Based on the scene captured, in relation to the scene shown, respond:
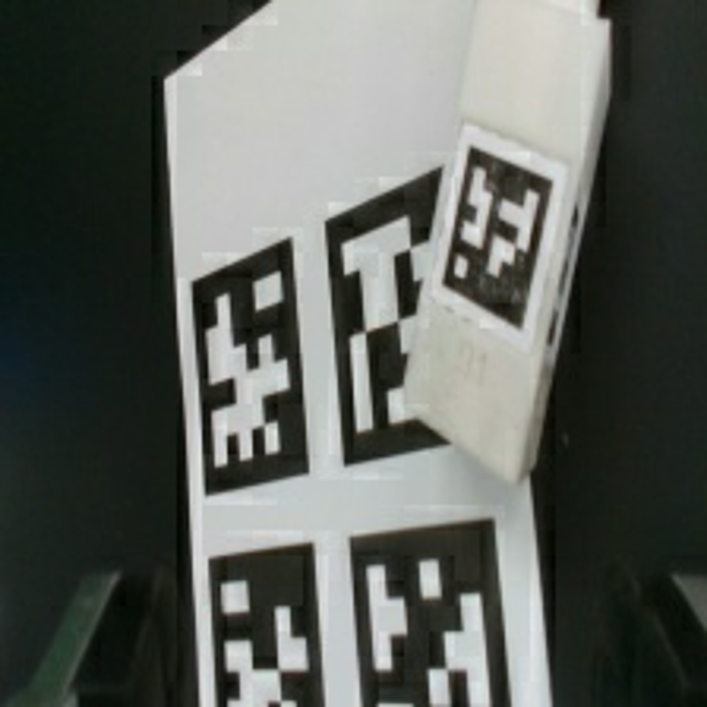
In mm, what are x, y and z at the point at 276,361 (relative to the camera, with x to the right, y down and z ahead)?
(-30, 3, 180)

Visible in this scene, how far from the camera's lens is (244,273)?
0.187 metres

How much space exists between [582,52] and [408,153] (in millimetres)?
59

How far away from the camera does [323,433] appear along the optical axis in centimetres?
17.1

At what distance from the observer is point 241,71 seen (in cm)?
18.9

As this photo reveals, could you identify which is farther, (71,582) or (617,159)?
(71,582)

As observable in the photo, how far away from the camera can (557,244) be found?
11.1 centimetres

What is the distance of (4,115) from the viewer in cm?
26.3

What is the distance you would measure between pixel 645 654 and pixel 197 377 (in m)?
0.165

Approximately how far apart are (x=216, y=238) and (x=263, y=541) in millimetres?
68

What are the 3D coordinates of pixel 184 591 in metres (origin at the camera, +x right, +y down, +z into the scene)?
(-0.069, 0.055, 0.199)

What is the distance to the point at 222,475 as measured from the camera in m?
0.191

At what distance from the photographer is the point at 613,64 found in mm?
132

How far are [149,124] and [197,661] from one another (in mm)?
126

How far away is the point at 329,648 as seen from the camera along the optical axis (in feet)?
0.554

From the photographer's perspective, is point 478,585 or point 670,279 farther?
point 478,585

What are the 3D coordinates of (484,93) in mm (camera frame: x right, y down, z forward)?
(30, -34, 118)

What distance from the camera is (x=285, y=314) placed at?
0.178m

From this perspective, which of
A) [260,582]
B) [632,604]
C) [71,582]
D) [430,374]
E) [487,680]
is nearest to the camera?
[632,604]

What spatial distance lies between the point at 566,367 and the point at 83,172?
212 mm

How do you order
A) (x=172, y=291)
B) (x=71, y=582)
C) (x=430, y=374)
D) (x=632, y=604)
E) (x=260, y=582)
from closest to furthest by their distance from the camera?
(x=632, y=604)
(x=430, y=374)
(x=260, y=582)
(x=172, y=291)
(x=71, y=582)

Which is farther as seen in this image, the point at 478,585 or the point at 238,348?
the point at 238,348

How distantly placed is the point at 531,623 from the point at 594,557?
0.020 m
